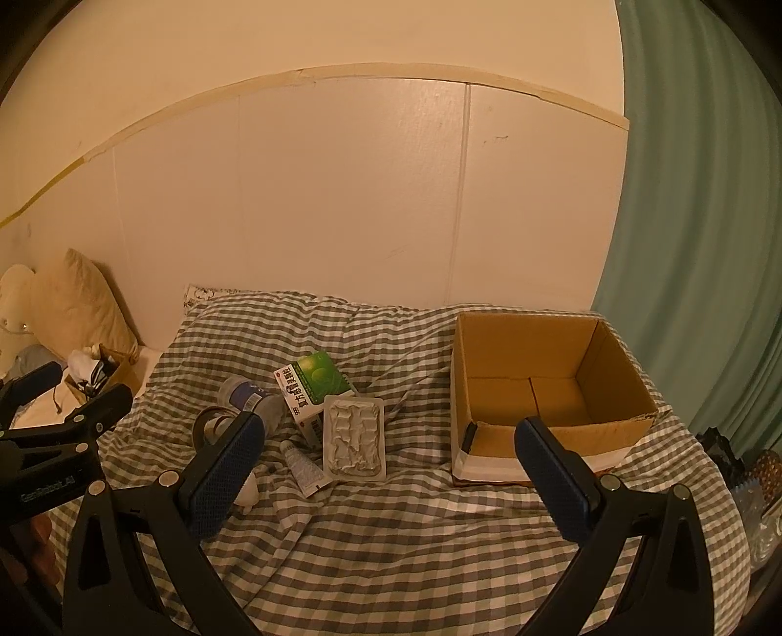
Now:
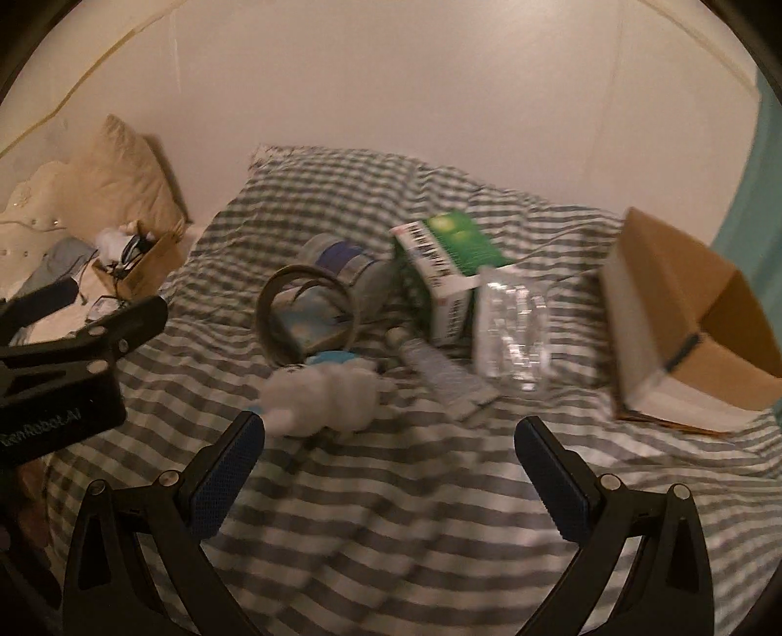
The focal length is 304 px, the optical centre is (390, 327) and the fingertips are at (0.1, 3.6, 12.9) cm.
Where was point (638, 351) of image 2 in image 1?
[454, 436]
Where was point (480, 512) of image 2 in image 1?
[312, 547]
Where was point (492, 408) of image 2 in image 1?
[333, 489]
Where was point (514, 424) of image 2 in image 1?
[346, 499]
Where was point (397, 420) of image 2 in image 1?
[270, 499]
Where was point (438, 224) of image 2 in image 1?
[304, 365]
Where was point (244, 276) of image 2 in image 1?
[185, 406]
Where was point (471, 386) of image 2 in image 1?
[317, 477]
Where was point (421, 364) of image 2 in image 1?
[293, 465]
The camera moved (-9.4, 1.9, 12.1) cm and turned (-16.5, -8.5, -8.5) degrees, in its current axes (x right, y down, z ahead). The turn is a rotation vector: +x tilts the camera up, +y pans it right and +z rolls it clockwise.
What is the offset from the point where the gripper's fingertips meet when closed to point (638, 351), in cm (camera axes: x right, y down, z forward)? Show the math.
Same point in image 1: (454, 436)
Lens distortion: too large to triangulate
Estimated depth: about 17.4 cm
Right of the camera: about 19.1 cm
Down from the camera: about 1.8 cm
Offset = (right, down, depth) - fingertips = (19.1, 1.8, 17.4) - (0.1, 3.6, 12.9) = (19.0, -1.8, 4.5) cm
Between the fingers? no
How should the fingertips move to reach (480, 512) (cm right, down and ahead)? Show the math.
Same point in image 1: (312, 547)
Lens distortion: too large to triangulate
Estimated depth: about 12.1 cm
Right of the camera: about 4.3 cm
Down from the camera: about 8.9 cm
Offset = (right, down, depth) - fingertips = (4.3, 8.9, 12.1) - (0.1, 3.6, 12.9) = (4.2, 5.3, -0.8) cm
Between the fingers? no
